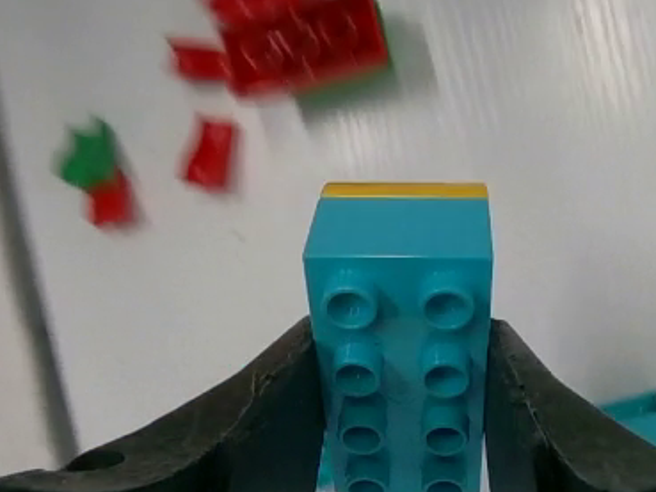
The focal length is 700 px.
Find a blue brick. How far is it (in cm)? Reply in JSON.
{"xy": [399, 267], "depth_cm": 11.6}
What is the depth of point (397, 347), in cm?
12.5
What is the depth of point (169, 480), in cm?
6.4
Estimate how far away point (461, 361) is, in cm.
12.3
